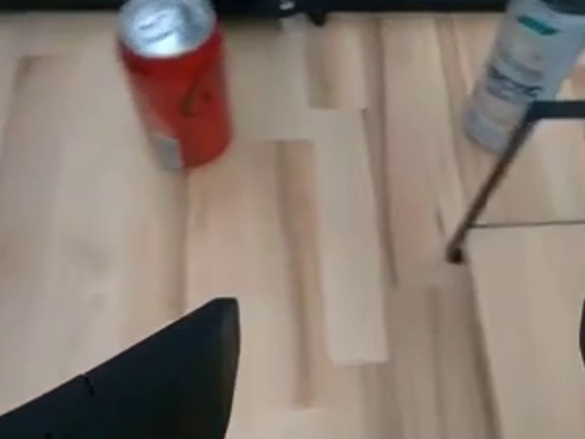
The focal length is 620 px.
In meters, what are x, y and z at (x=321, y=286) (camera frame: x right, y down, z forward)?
(0.021, 0.047, 0.436)

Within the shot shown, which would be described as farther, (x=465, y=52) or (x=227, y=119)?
(x=465, y=52)

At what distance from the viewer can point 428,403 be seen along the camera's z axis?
1.320 ft

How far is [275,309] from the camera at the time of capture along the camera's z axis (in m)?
0.43

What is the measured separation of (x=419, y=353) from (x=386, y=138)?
172 mm

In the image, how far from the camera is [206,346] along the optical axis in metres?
0.09

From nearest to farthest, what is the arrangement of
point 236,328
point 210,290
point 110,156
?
point 236,328 < point 210,290 < point 110,156

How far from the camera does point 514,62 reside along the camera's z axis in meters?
0.40

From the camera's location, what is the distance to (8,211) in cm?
45.9

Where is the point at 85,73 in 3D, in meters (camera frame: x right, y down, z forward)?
(-0.163, -0.116, 0.512)

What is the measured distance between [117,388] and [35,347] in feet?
1.24

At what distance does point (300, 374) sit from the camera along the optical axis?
1.346 feet

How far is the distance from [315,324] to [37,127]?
0.26 meters

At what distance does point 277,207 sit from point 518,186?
0.19m

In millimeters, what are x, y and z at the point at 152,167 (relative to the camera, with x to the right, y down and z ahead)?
(-103, -39, 476)

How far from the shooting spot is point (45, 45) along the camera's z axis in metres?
0.52

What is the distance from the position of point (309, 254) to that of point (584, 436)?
0.21m

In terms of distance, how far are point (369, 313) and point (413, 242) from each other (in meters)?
0.06

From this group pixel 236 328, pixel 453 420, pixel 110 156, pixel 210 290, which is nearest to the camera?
pixel 236 328

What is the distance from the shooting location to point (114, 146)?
1.587 feet

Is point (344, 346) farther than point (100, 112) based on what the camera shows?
No

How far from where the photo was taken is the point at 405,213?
0.46 meters

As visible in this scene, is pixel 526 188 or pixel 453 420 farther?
pixel 526 188
